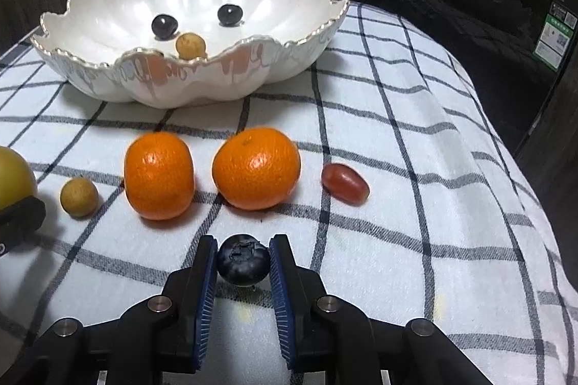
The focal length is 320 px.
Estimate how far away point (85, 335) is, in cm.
6.4
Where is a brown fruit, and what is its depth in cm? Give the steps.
Location: (344, 184)
Edge pixels: (322, 169), (367, 197)
Span in pixels = √((367 - 322)² + (197 - 169)²) = 53 px
True span ≈ 3.0 cm
Depth = focal length × true span / span in pixels = 320 × 3.0 / 53 = 18.1 cm
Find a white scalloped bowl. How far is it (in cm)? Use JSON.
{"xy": [103, 46], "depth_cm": 29.6}
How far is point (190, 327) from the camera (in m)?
0.072
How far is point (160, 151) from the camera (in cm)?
14.9
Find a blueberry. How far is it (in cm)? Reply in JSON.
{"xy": [242, 260], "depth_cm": 10.8}
